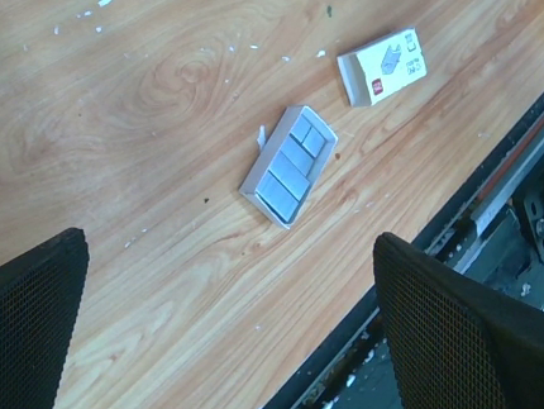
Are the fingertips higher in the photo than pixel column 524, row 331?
Yes
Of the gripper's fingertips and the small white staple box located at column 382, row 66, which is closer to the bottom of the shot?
The gripper's fingertips
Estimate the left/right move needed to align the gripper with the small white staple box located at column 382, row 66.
Right: 8.4 cm
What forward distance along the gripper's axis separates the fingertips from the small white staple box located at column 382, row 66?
~16.2 cm
